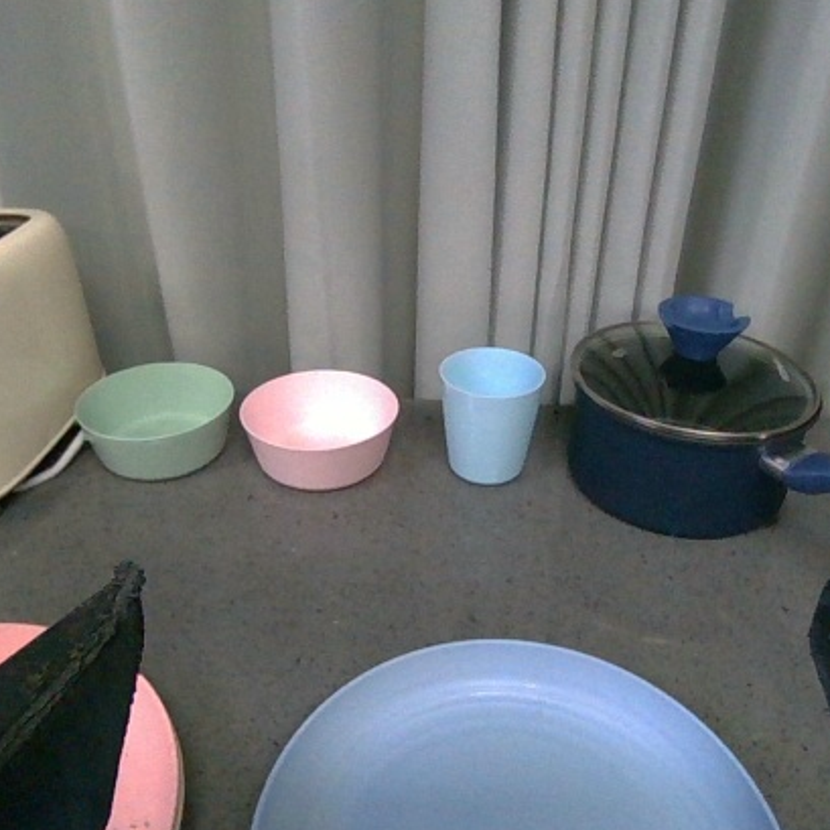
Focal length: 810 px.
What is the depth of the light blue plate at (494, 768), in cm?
35.9
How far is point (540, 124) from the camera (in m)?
0.560
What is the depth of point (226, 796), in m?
0.378
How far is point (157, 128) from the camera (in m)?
0.591
